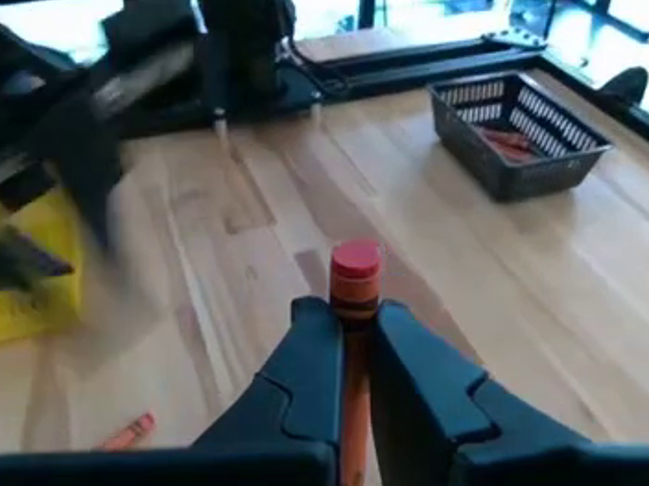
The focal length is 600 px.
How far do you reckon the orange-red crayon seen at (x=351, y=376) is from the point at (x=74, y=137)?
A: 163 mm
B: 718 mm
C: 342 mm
A
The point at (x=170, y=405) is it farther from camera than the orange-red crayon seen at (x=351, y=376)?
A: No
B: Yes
B
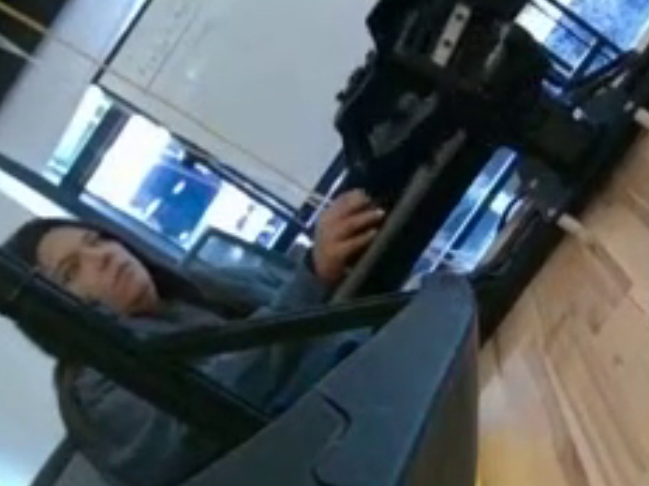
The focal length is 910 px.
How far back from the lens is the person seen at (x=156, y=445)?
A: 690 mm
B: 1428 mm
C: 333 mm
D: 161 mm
B
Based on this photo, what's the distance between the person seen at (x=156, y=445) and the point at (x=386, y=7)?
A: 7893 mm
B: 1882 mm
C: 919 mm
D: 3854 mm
C
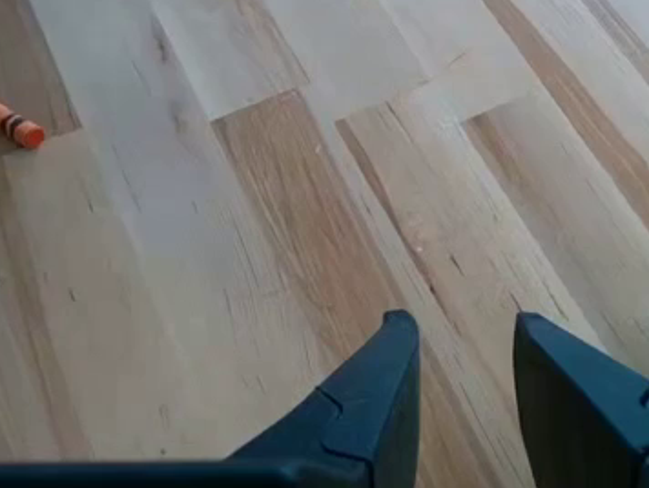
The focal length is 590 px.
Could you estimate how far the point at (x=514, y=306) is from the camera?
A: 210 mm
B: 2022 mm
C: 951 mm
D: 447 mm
A
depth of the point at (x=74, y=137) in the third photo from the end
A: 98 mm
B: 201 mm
B
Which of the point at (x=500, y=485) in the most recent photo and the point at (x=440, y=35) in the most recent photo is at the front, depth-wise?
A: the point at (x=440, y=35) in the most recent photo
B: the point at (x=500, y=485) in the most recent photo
B
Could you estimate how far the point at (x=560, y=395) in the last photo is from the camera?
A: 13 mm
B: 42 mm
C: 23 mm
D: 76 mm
D
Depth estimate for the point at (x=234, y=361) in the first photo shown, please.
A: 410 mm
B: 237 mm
A
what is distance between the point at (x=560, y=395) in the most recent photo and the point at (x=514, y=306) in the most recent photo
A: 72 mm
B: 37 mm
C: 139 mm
C
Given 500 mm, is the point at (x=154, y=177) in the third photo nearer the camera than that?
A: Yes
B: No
A
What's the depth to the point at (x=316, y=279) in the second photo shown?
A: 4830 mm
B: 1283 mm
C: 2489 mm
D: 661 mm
B
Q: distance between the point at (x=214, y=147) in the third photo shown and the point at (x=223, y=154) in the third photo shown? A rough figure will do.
5 mm
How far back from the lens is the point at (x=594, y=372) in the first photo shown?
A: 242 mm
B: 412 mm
B
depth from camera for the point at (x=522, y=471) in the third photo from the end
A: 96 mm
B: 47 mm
B
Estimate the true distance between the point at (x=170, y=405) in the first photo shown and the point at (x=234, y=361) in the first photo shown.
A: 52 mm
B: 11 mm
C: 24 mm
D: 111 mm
A
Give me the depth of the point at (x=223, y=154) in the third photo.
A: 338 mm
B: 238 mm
B
